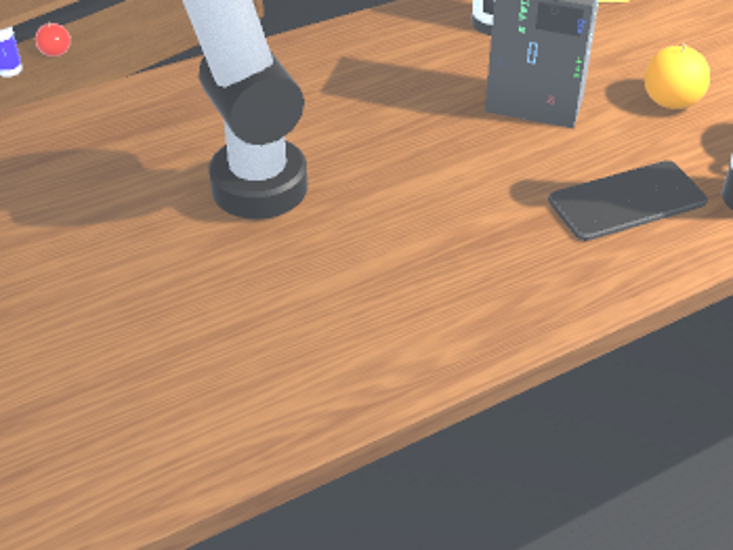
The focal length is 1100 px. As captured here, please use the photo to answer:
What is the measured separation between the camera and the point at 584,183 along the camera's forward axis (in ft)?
3.51

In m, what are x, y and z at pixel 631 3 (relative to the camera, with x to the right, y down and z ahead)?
(0.326, -0.334, 1.326)

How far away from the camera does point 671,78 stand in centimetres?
112.8

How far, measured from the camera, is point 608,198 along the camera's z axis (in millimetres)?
1054

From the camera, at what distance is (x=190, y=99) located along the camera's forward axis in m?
1.18

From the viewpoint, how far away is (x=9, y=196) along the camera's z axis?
1.07 meters

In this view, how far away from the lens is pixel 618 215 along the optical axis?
3.400 feet

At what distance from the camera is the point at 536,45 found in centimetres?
109.0

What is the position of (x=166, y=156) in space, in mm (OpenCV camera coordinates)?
(-199, -120, 1113)

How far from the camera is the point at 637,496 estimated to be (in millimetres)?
1610
